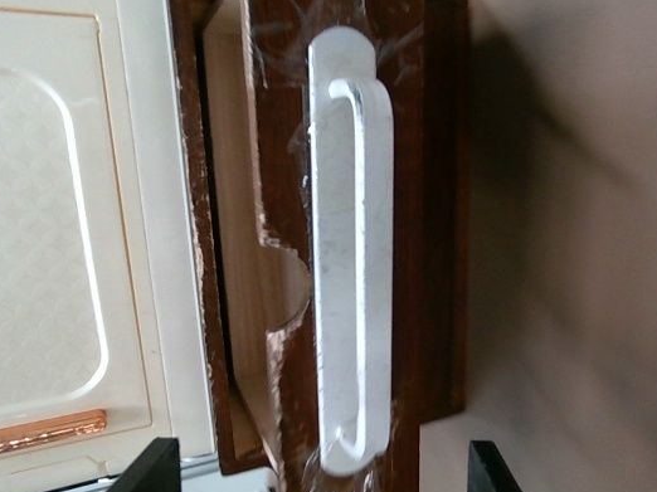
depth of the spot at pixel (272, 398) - 0.229 m
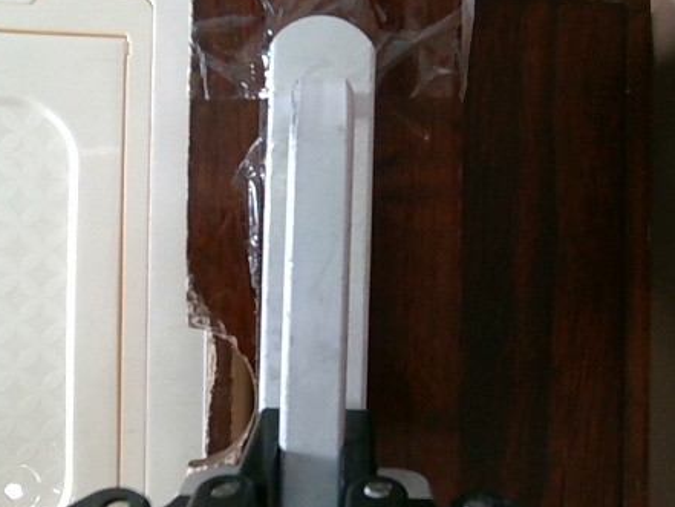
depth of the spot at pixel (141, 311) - 0.275 m
